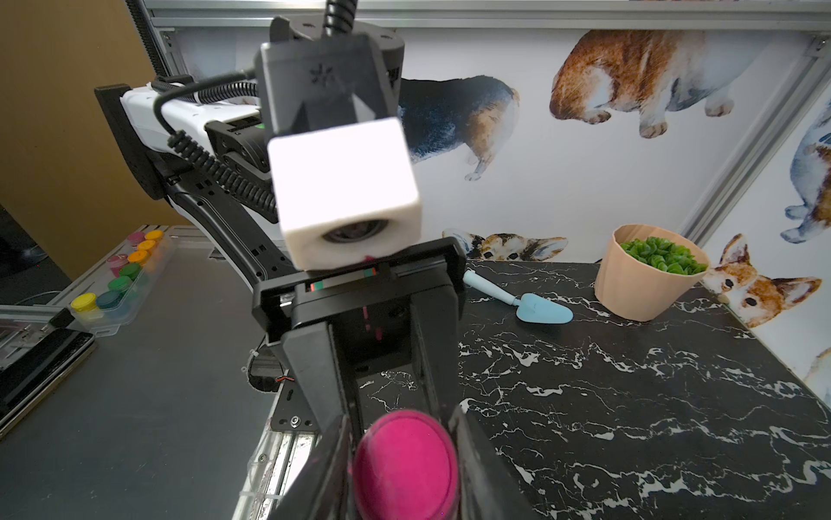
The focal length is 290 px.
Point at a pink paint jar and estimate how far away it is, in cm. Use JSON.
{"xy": [405, 463], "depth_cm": 7.1}
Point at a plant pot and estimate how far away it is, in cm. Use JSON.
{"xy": [636, 289], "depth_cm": 47.4}
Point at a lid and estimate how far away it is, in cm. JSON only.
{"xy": [82, 304], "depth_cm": 49.1}
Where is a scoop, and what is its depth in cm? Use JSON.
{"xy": [538, 309], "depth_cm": 52.4}
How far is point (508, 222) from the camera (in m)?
0.64
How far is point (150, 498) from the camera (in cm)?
33.6
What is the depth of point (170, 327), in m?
0.51
